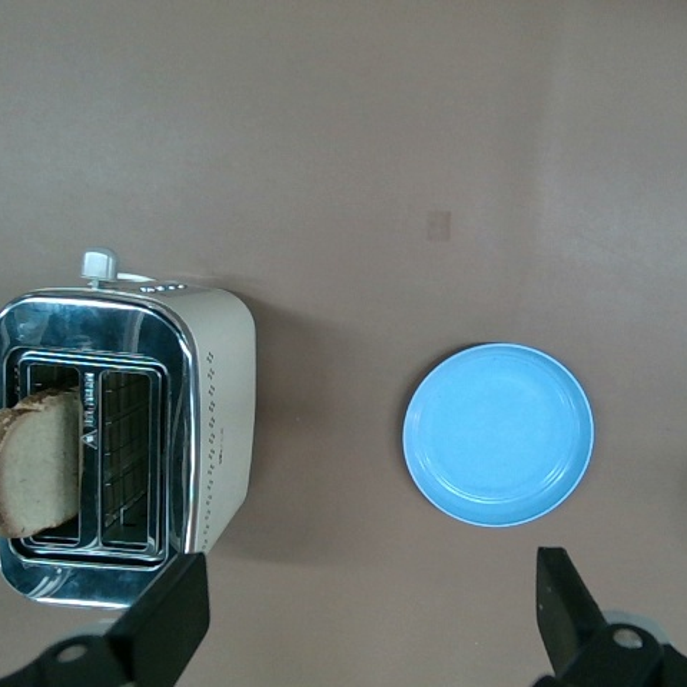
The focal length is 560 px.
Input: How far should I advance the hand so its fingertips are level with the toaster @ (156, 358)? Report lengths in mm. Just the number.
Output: 238
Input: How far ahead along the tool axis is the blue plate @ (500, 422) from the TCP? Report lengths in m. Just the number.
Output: 0.425
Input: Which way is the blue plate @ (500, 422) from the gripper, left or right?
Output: right
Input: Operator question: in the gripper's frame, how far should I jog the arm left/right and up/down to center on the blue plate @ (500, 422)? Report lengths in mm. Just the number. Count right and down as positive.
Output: 104, 54
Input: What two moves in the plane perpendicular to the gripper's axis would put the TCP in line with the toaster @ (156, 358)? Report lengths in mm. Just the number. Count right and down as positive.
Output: -174, -35
